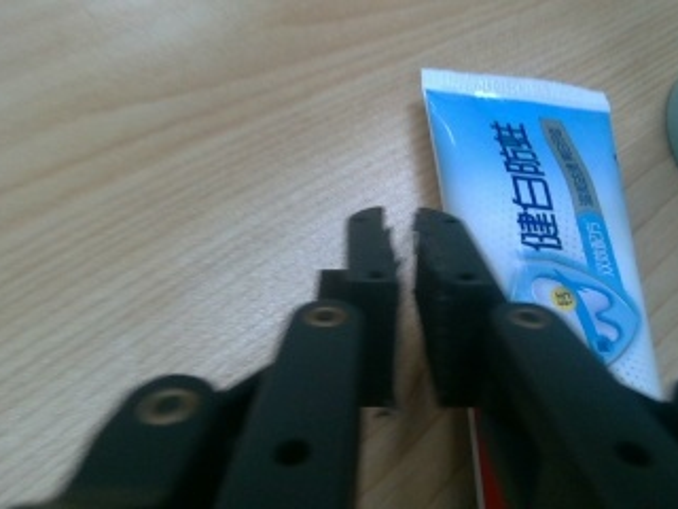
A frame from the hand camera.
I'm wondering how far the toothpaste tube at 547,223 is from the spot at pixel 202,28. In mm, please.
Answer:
115 mm
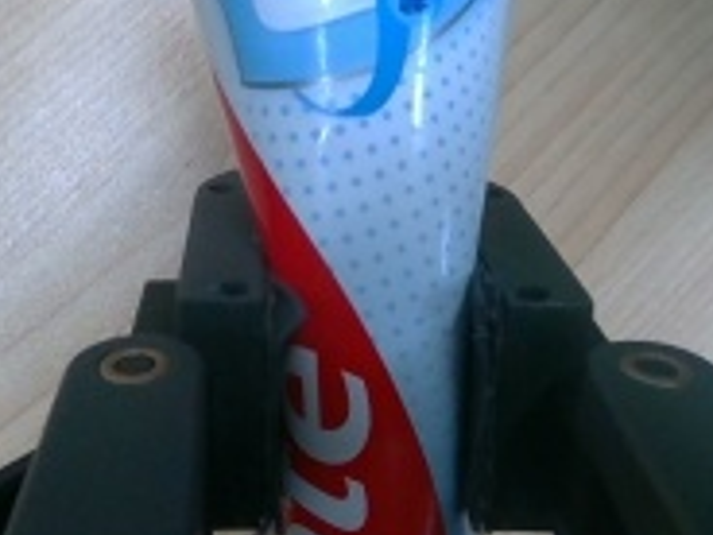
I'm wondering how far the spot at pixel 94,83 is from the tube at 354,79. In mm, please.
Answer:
118 mm
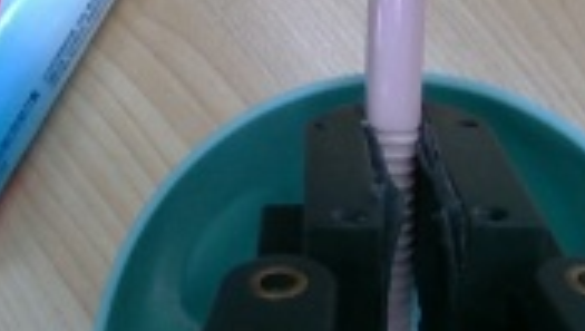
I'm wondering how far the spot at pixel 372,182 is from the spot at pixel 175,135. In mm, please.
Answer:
155 mm
